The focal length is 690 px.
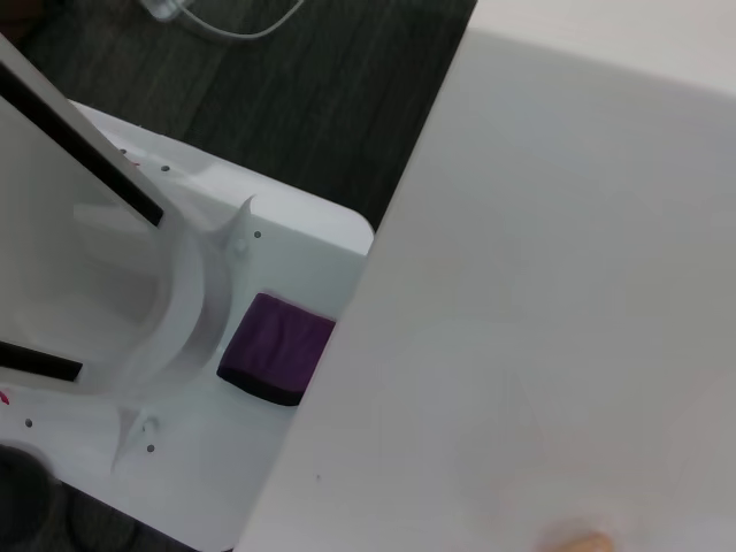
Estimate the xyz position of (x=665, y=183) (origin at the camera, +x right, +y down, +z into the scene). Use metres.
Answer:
(0.101, -0.033, 0.246)

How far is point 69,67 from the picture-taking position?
3.917 ft

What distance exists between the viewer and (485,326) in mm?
239

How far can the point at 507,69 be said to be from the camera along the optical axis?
26.2 cm

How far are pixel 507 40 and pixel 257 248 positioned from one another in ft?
1.79

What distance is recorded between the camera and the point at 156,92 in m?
1.16

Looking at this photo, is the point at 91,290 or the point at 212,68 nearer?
the point at 91,290

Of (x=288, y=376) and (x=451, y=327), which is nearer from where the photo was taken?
(x=451, y=327)

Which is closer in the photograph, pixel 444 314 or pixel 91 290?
pixel 444 314

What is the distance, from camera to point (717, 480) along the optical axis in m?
0.22

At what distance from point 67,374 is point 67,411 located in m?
0.17

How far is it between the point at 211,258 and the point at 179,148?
0.21m

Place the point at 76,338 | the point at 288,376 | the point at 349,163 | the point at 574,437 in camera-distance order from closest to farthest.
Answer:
the point at 574,437 < the point at 76,338 < the point at 288,376 < the point at 349,163

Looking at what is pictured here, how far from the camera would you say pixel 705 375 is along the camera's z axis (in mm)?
230

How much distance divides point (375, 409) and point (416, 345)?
0.085 feet

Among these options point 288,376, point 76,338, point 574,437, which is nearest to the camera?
point 574,437

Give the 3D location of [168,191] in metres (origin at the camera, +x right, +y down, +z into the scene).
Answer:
(-0.236, -0.098, 0.795)

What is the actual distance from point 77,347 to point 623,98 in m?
0.53

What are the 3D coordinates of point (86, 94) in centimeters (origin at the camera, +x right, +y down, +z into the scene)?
(-48.3, -30.6, 117.5)

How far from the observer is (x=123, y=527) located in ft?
3.29

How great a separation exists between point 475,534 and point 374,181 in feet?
2.92

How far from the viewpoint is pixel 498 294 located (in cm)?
24.1

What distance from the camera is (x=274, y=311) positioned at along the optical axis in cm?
74.9
